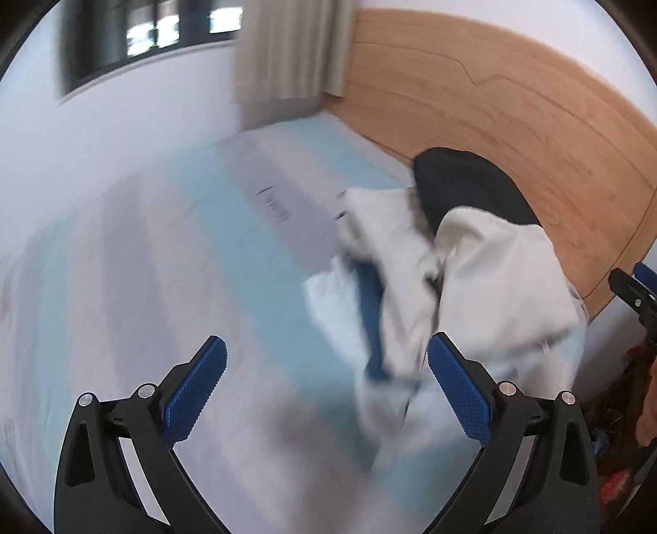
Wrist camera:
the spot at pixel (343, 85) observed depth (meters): 0.714
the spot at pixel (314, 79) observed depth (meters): 0.767
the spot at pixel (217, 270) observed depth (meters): 0.437
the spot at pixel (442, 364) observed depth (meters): 0.099
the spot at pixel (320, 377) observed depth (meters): 0.331
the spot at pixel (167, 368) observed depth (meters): 0.299
